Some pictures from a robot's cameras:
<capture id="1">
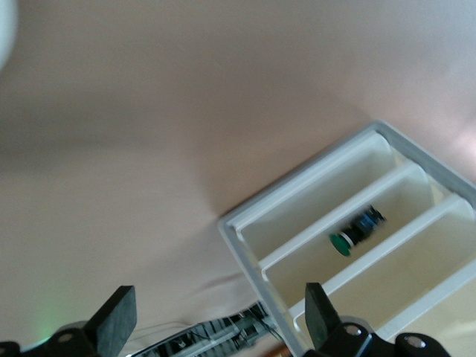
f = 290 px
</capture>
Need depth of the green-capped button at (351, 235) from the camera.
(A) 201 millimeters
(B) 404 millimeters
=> (B)
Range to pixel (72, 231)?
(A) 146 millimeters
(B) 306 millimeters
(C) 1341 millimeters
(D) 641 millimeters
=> (B)
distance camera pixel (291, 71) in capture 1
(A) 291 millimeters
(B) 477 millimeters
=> (A)
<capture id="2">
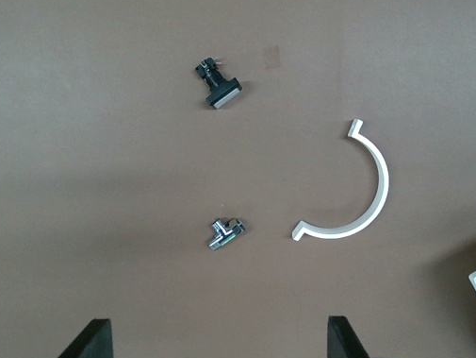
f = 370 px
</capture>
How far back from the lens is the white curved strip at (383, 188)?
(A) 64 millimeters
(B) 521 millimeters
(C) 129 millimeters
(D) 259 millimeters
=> (B)
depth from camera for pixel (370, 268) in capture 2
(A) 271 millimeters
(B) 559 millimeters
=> (B)
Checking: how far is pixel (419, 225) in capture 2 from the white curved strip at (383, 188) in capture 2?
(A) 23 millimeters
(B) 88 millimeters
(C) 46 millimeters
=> (B)
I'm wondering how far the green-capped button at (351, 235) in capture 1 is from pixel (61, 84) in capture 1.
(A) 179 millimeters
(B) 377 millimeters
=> (B)
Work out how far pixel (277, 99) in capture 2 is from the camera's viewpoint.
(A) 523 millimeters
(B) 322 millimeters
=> (A)
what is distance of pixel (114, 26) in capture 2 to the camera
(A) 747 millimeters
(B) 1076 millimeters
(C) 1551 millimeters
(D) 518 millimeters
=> (D)
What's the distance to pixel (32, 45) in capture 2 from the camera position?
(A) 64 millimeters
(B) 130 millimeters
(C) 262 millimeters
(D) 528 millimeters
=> (D)
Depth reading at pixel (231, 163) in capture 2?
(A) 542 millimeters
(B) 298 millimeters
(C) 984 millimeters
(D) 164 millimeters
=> (A)
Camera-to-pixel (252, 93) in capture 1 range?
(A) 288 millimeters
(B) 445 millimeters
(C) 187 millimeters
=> (A)
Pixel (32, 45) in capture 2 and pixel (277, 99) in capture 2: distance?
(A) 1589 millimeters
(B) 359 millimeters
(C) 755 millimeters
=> (B)
